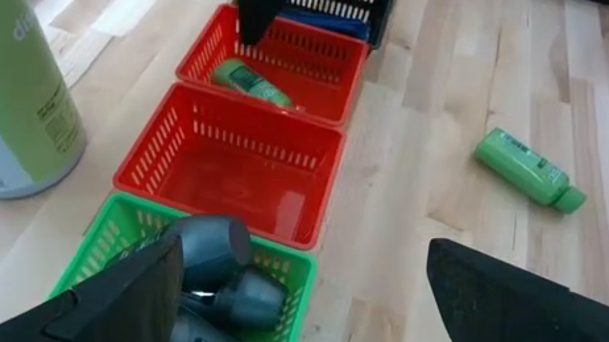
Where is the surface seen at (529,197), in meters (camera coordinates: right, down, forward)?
(0.207, 0.025, 0.411)

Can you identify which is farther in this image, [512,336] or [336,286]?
[336,286]

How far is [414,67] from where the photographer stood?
49.1cm

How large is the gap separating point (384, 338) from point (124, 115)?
0.304 m

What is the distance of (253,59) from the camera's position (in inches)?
17.77

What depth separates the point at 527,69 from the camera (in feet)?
1.693

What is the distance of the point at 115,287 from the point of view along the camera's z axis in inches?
2.83

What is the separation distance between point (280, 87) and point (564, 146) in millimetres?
296

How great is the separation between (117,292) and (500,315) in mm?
69

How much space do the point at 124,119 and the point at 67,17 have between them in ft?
0.551

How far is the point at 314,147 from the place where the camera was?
1.201 feet

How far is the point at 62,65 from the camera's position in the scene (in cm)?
42.1

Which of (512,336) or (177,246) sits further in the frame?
(177,246)

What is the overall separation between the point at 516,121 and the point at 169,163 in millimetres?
355

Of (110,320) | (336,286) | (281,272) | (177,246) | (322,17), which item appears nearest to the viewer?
(110,320)

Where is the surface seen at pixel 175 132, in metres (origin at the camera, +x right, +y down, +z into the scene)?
(-0.112, -0.034, 0.364)

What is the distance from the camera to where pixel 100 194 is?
349 millimetres

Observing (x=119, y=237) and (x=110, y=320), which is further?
(x=119, y=237)

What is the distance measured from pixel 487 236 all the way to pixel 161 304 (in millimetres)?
351

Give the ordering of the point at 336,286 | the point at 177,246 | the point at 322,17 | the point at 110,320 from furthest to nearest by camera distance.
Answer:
the point at 322,17
the point at 336,286
the point at 177,246
the point at 110,320

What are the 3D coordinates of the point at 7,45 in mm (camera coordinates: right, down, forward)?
(-183, -78, 247)

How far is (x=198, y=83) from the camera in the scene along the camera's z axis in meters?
0.355

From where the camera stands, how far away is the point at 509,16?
571mm
